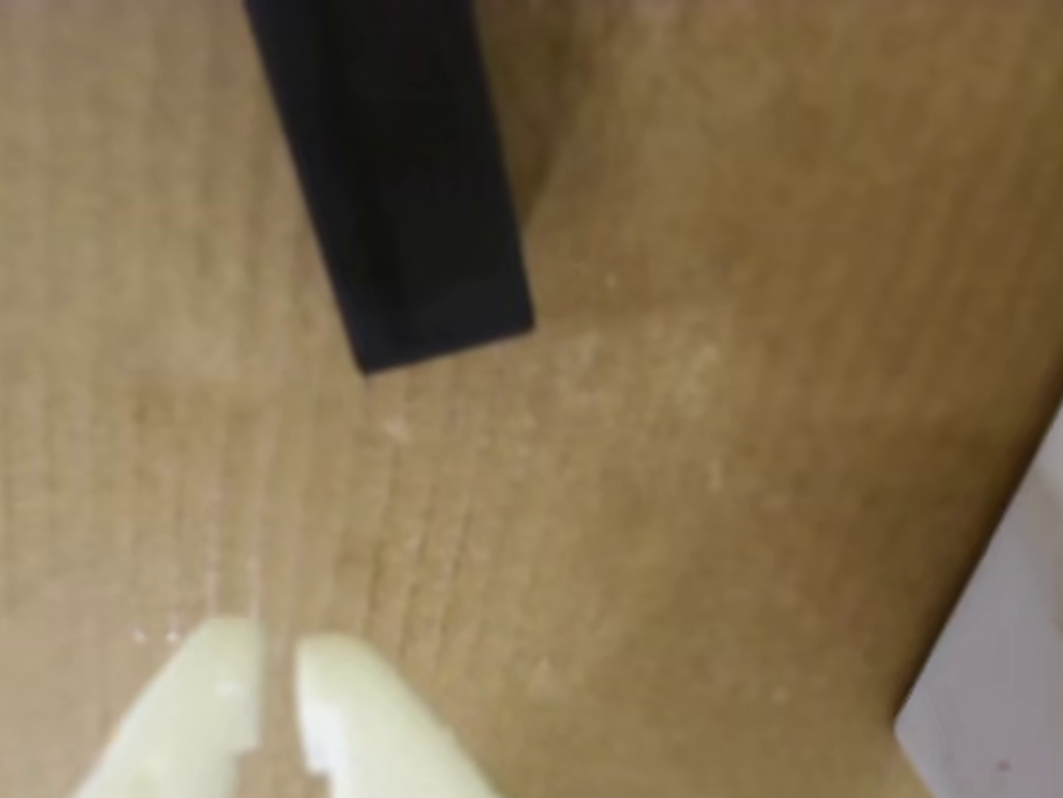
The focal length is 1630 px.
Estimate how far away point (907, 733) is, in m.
0.168
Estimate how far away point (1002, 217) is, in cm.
13.8
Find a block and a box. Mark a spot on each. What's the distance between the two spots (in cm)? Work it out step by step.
Block: pixel (391, 172), depth ≈ 12.0 cm
Box: pixel (1031, 713), depth ≈ 14.7 cm
Difference across the image ≈ 7.1 cm
Depth difference = 14.7 − 12.0 = 2.7 cm
Straight-line distance = √(difference across the image² + depth difference²) = √(7.1² + 2.7²) = 7.6 cm
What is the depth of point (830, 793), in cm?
18.1
